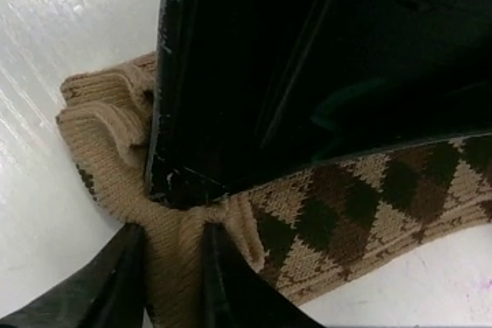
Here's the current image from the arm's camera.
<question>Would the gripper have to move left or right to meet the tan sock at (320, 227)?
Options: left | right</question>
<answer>right</answer>
